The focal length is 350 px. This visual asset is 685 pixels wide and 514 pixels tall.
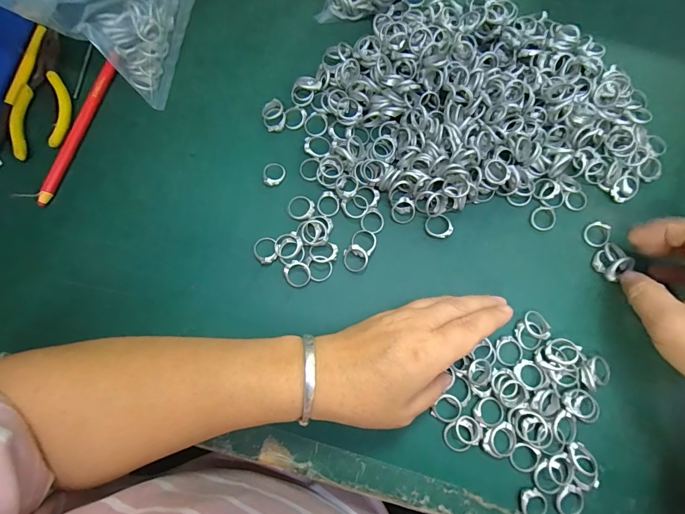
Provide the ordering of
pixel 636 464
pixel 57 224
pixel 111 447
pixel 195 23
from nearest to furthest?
pixel 111 447, pixel 636 464, pixel 57 224, pixel 195 23

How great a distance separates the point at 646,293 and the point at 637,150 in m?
0.141

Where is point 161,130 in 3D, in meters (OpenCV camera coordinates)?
(-0.160, -0.112, 0.310)

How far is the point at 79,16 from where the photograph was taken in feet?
0.859

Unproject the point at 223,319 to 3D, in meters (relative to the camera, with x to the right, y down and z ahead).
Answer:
(-0.094, 0.049, 0.278)

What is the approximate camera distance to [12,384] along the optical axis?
193 millimetres

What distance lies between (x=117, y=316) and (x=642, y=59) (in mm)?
516

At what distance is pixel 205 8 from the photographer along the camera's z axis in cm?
33.3

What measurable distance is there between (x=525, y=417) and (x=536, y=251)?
129 mm

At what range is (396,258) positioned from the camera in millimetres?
290

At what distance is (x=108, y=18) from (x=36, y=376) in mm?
283

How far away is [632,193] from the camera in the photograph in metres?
0.296

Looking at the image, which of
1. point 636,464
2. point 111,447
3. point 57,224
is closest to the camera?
point 111,447

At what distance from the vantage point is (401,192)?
298 millimetres

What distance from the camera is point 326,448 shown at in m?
0.258

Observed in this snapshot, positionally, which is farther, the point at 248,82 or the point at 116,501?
the point at 248,82

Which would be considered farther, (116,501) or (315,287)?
(315,287)

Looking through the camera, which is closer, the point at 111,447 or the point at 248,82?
the point at 111,447

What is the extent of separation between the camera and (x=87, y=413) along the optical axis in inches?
7.71

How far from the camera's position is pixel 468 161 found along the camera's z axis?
29.2 centimetres

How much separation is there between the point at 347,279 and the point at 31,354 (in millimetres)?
208

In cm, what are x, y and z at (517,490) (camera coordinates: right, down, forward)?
(12.6, 16.8, 25.4)

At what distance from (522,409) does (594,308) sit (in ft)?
0.337
